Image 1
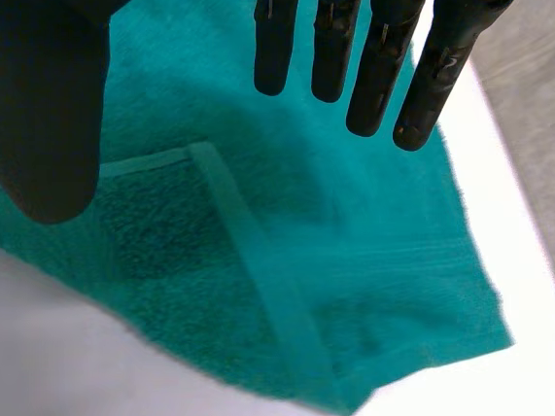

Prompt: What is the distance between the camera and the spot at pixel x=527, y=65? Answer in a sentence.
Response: The spot at pixel x=527, y=65 appears at a camera distance of 22.4 inches.

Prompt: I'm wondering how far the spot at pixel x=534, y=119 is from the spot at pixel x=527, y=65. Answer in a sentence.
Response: The distance from the spot at pixel x=527, y=65 to the spot at pixel x=534, y=119 is 3.2 inches.

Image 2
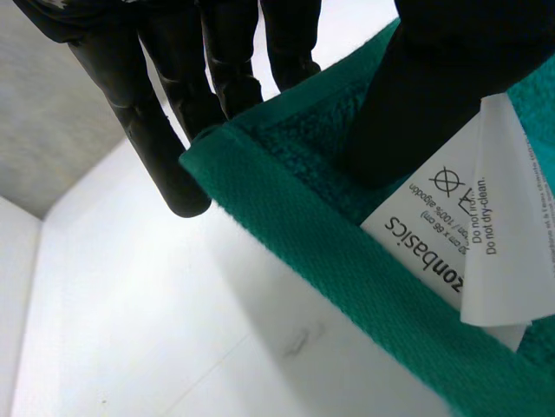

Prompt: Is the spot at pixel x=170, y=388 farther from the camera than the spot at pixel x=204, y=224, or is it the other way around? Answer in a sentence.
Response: Seen from the camera, of the spot at pixel x=170, y=388 and the spot at pixel x=204, y=224 the further one is the spot at pixel x=204, y=224.

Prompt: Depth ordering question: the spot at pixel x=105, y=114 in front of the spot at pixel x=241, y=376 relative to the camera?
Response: No.

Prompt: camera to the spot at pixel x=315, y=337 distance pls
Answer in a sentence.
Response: The camera sees the spot at pixel x=315, y=337 at a depth of 8.1 inches.

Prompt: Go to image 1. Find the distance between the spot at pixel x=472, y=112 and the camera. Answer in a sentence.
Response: The distance from the camera to the spot at pixel x=472, y=112 is 21.5 inches.

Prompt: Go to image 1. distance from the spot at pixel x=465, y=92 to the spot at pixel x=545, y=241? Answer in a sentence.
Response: The real-world distance between the spot at pixel x=465, y=92 and the spot at pixel x=545, y=241 is approximately 9.5 inches.

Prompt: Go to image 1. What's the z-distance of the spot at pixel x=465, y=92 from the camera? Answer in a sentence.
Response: The z-distance from the camera to the spot at pixel x=465, y=92 is 21.8 inches.

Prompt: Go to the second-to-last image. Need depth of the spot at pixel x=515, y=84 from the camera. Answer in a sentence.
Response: The depth at the spot at pixel x=515, y=84 is 22.8 inches.

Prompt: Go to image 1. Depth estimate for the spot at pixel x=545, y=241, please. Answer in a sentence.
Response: The spot at pixel x=545, y=241 has a depth from the camera of 21.7 inches.

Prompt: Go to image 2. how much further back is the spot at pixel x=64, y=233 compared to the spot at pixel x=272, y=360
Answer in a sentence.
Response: From the viewpoint, the spot at pixel x=64, y=233 is farther than the spot at pixel x=272, y=360 by approximately 12.0 inches.

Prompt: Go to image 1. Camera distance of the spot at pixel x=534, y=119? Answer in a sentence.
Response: The spot at pixel x=534, y=119 appears at a camera distance of 22.2 inches.

